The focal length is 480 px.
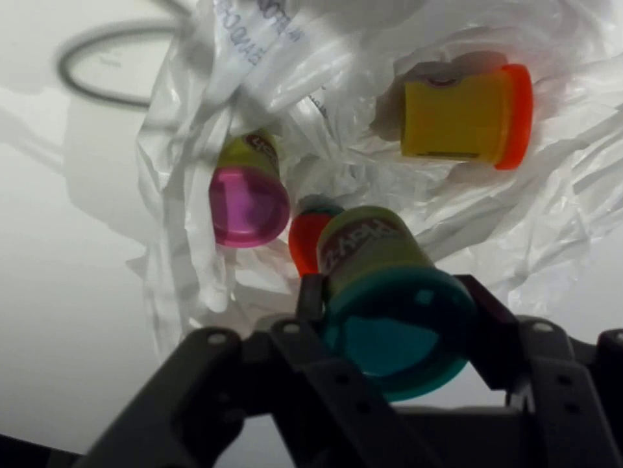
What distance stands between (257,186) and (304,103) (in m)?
0.051

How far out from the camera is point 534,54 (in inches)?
9.26

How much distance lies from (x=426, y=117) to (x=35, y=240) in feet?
0.898

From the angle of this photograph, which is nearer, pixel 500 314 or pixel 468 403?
pixel 500 314

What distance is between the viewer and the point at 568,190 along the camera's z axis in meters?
0.278

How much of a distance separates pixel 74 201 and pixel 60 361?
0.678ft

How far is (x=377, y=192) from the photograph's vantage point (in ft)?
0.948

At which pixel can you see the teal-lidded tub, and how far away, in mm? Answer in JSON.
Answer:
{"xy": [395, 299], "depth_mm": 140}

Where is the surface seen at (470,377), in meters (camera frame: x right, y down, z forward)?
(0.158, 0.142, 0.473)

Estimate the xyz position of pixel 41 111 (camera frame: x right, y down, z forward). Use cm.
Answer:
(-14.8, -6.7, 25.9)

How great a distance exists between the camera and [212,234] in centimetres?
22.5

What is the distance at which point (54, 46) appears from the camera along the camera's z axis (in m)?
0.233

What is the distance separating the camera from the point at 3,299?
37.4cm

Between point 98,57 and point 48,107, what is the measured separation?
0.148 feet

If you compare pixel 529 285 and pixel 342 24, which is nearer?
pixel 342 24

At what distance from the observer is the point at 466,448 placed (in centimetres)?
8.7

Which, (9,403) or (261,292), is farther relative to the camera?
(9,403)

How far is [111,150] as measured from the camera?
27.9 cm
